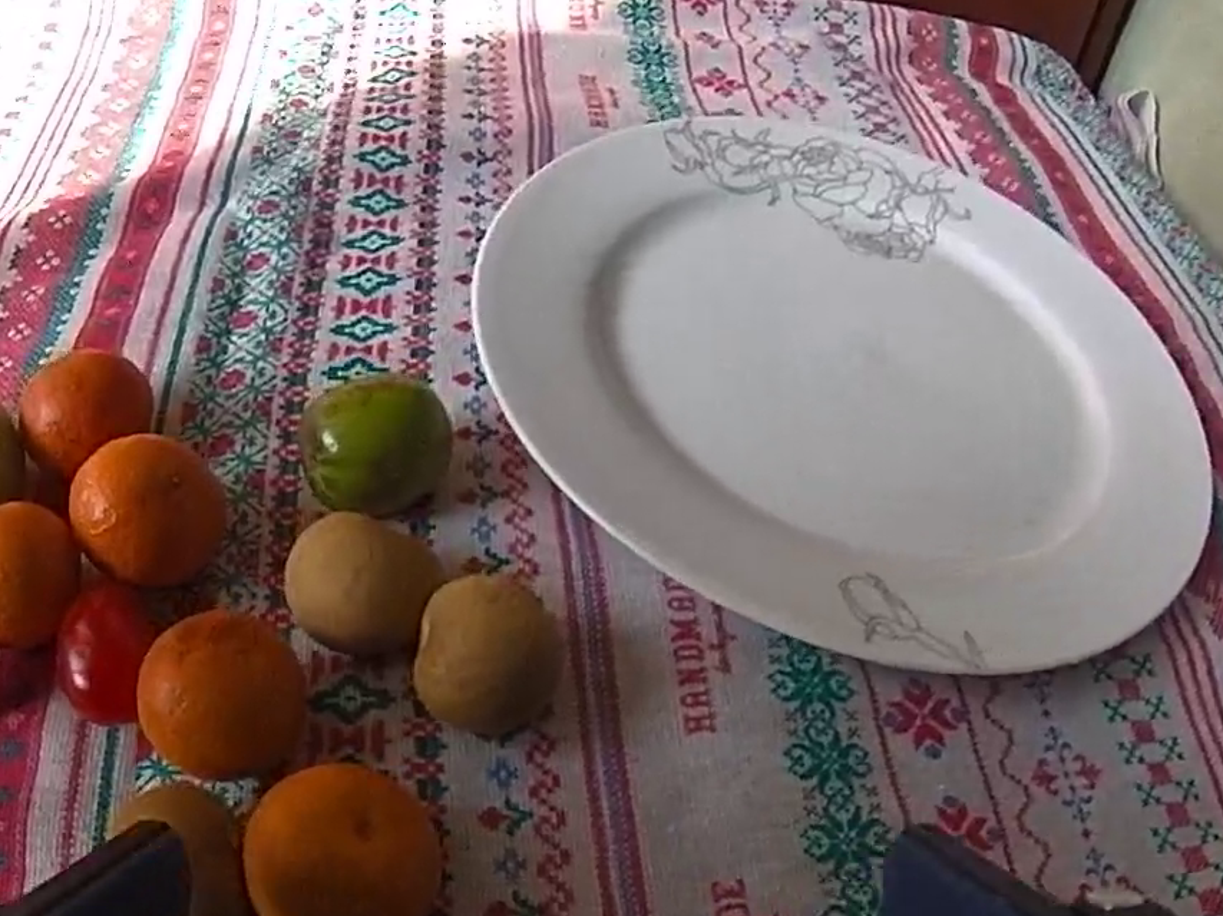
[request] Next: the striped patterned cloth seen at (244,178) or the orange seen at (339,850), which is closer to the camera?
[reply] orange
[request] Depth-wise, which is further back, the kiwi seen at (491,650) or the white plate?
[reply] white plate
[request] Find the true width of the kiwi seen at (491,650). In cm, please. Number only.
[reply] 2.5
